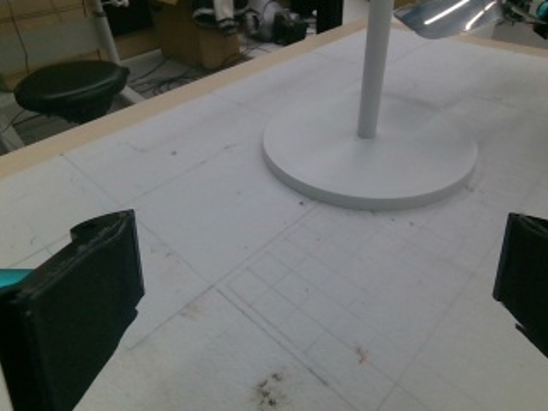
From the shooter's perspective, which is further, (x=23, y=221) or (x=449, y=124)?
(x=449, y=124)

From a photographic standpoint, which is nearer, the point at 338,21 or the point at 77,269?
the point at 77,269

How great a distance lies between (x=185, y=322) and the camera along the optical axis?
0.766 ft

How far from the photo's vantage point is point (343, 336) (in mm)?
221

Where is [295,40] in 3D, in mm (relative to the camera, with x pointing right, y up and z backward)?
(135, 1047, -2346)

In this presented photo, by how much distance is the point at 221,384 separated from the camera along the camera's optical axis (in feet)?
0.666

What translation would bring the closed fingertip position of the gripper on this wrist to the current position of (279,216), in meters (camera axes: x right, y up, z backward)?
(-0.007, -0.002, -0.191)

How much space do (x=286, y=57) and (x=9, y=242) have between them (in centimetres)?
45.2

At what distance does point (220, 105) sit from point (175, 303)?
29.2 centimetres

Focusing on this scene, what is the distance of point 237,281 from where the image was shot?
0.256m

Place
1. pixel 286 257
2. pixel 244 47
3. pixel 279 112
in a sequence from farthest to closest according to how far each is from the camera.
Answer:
pixel 244 47 > pixel 279 112 > pixel 286 257

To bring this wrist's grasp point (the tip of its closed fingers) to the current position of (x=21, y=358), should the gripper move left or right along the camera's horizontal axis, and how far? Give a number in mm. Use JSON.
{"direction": "left", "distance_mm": 48}

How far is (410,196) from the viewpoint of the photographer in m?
0.298

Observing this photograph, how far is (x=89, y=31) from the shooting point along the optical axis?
1799mm

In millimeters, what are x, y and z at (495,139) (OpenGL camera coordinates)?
(228, 68, -376)

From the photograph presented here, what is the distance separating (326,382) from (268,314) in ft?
0.179

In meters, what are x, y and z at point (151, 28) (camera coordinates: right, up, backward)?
(-0.780, 1.130, -2.371)

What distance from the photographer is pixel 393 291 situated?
243 mm

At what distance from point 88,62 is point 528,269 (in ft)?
4.556

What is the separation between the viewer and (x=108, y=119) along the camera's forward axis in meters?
0.469

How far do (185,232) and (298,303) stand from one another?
0.364 ft

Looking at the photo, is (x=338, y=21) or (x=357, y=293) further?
(x=338, y=21)

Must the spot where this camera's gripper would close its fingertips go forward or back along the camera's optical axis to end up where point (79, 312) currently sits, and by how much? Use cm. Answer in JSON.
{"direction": "back", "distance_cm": 4.9}

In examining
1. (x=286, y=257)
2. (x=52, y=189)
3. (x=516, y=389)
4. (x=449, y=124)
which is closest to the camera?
(x=516, y=389)

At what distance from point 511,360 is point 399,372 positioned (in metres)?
0.063

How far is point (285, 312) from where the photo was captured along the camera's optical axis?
0.235 meters

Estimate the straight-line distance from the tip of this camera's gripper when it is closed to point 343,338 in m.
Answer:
0.131
